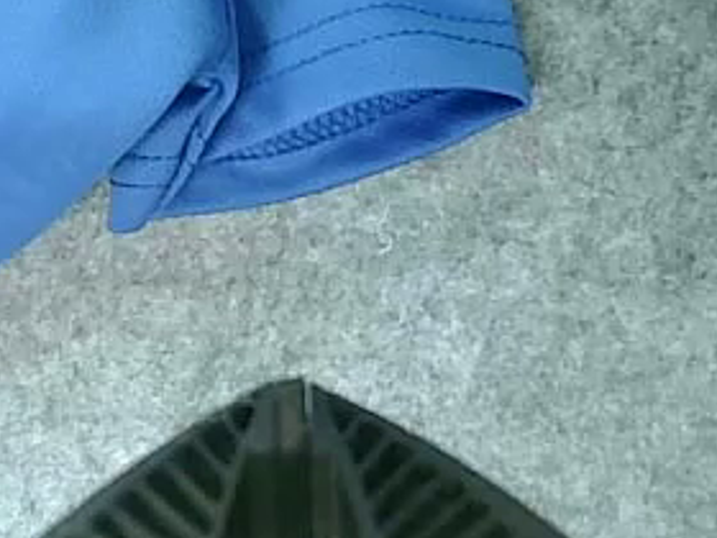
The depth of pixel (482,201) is 23.3 cm.
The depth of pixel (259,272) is 24.0 cm.
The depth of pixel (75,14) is 18.7 cm.
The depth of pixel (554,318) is 23.6 cm.
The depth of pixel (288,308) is 24.1 cm.
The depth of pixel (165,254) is 24.1 cm.
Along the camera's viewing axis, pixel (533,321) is 23.7 cm out.
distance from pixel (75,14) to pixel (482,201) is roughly 8.9 cm
